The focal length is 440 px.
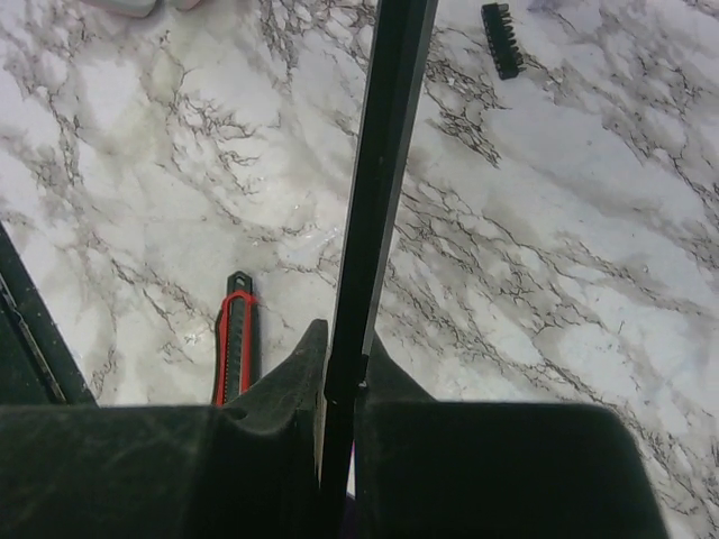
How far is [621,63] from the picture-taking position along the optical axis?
0.390m

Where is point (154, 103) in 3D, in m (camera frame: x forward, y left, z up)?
(0.408, 0.194, 0.157)

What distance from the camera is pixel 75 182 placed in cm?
39.4

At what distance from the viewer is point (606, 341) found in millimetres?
335

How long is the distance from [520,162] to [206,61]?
305 millimetres

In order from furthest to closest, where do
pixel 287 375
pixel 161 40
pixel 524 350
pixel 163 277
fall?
pixel 161 40
pixel 163 277
pixel 524 350
pixel 287 375

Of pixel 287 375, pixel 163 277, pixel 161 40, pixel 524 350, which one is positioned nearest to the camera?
pixel 287 375

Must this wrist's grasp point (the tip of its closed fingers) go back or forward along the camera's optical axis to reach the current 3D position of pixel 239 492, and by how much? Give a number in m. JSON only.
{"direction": "back", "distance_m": 0.106}

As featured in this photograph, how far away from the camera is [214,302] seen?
1.181 feet

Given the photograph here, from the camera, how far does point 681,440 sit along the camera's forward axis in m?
0.316

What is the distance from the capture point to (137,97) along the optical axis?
411 mm

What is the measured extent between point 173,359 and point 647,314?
0.374 m

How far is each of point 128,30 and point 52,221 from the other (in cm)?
20.3

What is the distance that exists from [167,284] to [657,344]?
39.1 centimetres

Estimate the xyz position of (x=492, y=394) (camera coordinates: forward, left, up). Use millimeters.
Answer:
(331, -98, -92)

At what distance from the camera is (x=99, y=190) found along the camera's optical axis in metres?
0.390

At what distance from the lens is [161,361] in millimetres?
351

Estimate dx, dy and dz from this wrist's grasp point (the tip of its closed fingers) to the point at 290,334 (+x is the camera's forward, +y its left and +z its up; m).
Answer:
(0.201, 0.051, -0.030)

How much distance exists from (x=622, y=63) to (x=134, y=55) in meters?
0.456

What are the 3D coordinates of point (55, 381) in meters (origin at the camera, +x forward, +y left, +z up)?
(0.354, 0.249, -0.089)

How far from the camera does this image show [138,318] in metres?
0.361

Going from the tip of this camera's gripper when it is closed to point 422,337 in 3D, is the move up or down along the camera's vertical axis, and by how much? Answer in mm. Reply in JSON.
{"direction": "down", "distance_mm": 31}

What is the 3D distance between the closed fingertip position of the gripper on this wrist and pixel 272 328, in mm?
215

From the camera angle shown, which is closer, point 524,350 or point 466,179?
point 524,350

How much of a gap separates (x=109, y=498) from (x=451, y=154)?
0.379 m

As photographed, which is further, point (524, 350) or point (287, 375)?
point (524, 350)
